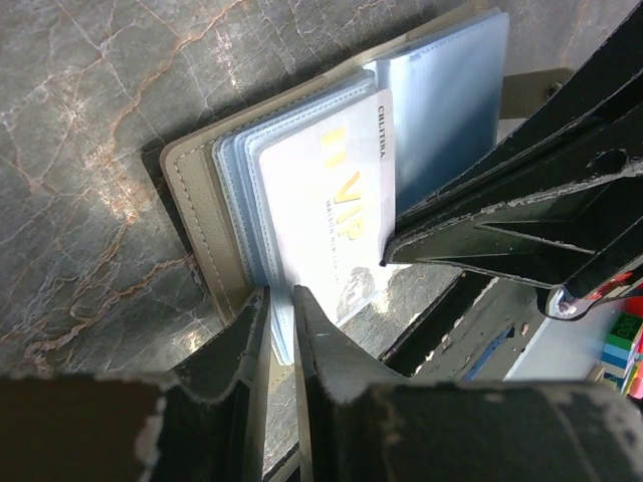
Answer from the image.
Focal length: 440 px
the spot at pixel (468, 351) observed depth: 31cm.
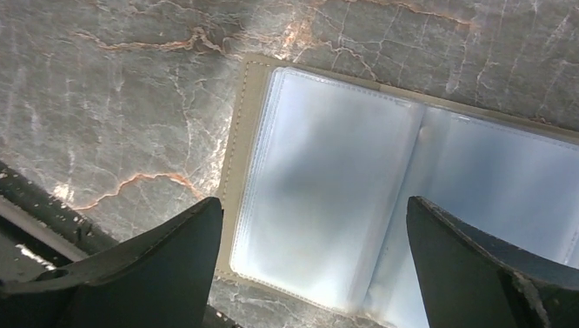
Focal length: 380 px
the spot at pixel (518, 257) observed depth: 8cm.
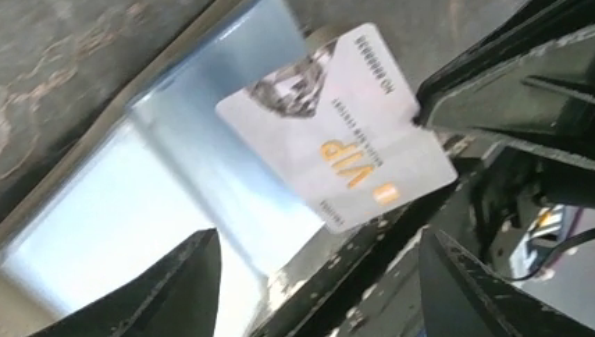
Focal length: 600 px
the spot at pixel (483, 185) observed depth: 39cm.
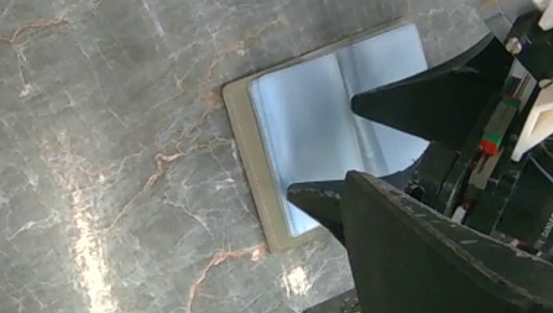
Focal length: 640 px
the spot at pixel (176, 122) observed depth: 34cm.
